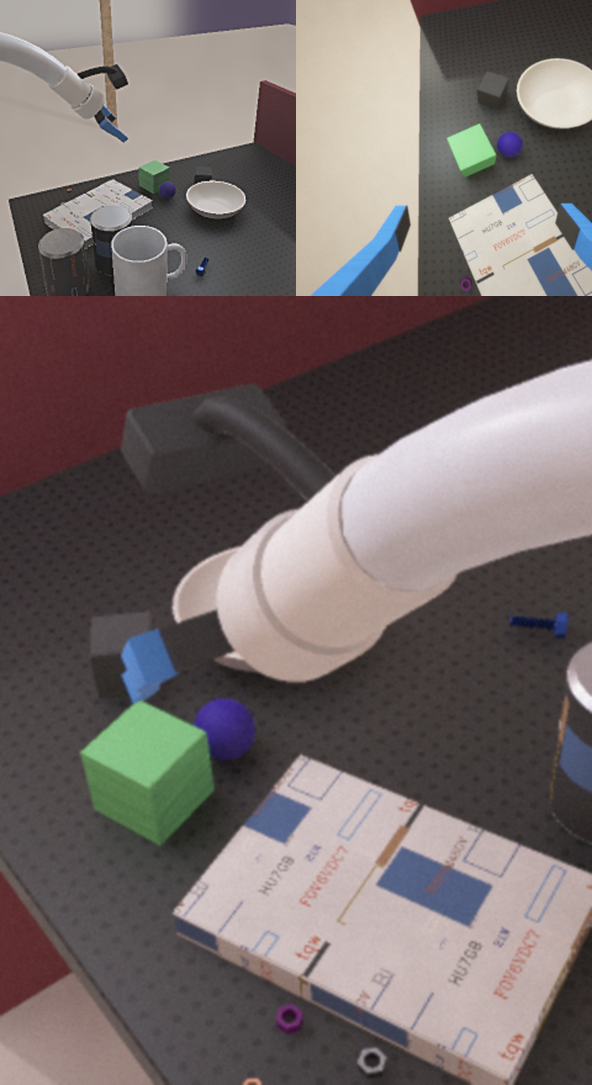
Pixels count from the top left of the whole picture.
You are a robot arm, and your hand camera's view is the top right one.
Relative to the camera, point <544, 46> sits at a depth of 329 millimeters.
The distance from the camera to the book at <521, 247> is 214 millimeters.
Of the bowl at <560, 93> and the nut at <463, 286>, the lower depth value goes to the nut.
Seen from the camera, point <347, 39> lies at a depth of 1569 millimeters.
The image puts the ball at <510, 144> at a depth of 243 millimeters.
